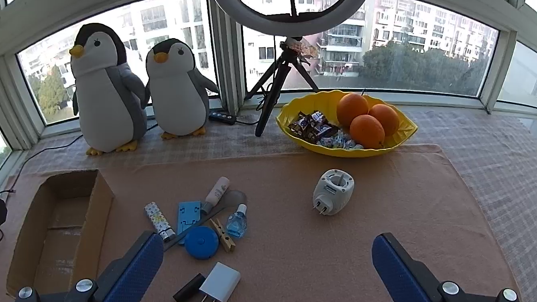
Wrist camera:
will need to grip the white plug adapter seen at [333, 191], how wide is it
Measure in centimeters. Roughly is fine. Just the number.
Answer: 6
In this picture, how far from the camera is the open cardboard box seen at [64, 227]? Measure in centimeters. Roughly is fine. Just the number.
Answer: 35
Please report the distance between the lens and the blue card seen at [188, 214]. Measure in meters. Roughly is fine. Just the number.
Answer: 0.38
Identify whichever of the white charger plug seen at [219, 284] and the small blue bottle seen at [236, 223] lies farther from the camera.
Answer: small blue bottle
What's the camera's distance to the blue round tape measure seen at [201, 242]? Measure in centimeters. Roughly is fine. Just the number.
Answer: 33
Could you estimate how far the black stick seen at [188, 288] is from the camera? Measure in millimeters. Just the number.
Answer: 283
